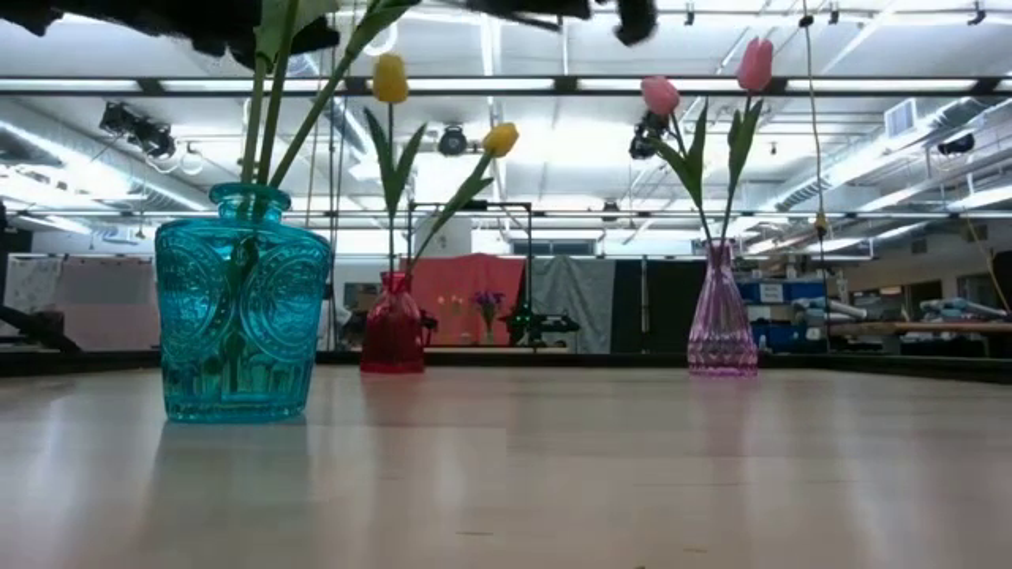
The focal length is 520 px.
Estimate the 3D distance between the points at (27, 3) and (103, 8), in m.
0.06
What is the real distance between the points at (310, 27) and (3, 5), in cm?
19.8
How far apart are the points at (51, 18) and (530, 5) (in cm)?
39.3
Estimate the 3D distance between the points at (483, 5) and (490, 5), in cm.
0.6
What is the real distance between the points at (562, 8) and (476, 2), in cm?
5.7
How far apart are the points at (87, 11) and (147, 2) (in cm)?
12.1
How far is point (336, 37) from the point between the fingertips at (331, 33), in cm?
1.8
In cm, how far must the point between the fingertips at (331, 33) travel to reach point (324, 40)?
2.0
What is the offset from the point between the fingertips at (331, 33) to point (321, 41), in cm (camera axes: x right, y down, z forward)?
-1.3, -0.2, 1.7
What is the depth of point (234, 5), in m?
0.35
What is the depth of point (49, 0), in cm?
35.9
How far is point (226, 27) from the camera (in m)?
0.35
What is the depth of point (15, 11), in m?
0.35
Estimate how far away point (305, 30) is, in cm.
36.4
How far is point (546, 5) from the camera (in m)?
0.32
